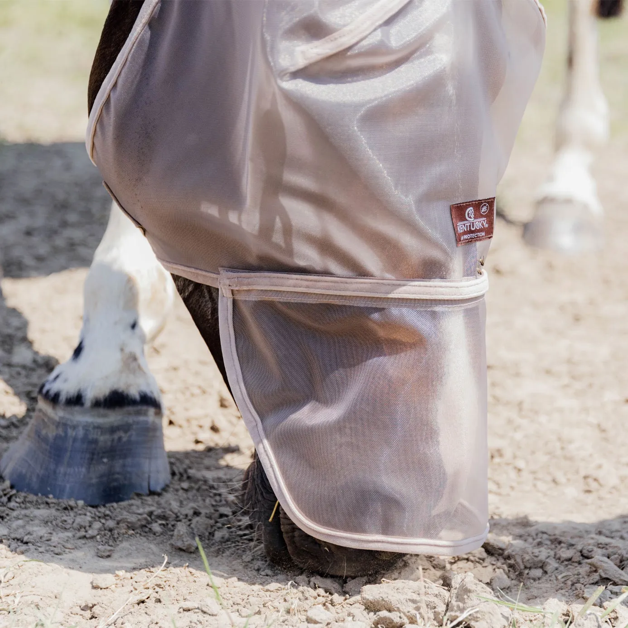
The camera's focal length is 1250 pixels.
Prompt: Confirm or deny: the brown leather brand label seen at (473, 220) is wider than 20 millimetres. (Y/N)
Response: Y.

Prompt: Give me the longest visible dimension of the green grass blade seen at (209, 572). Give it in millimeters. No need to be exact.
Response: 55 millimetres.

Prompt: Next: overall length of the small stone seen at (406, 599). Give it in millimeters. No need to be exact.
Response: 66 millimetres.

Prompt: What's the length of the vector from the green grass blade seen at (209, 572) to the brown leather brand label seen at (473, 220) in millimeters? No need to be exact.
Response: 330 millimetres.

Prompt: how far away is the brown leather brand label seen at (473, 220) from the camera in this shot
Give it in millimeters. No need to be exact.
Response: 946 millimetres.

